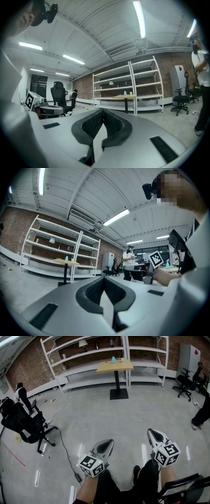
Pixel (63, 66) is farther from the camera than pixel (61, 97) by 6.9ft.
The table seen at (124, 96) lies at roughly 3.9ft from the camera.
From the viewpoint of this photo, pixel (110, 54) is 7.0ft away.
